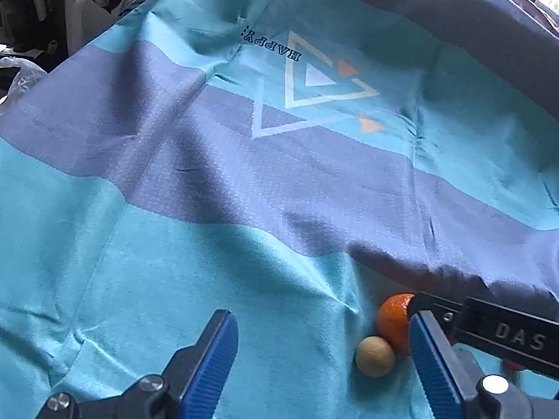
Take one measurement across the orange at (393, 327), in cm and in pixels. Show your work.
True size ≈ 3.4 cm
Endpoints: (392, 347), (395, 295)
Apparent size = √((395 − 392)² + (347 − 295)²) = 52 px
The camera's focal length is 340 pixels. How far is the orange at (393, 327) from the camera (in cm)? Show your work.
Depth = focal length × true size ÷ apparent size = 340 × 3.4 ÷ 52 = 22.2 cm
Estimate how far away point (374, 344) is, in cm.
20.3
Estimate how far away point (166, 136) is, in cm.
25.5
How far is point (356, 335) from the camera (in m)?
0.21
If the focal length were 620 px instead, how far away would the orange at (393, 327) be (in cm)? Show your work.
Depth = focal length × true size ÷ apparent size = 620 × 3.4 ÷ 52 = 40.5 cm
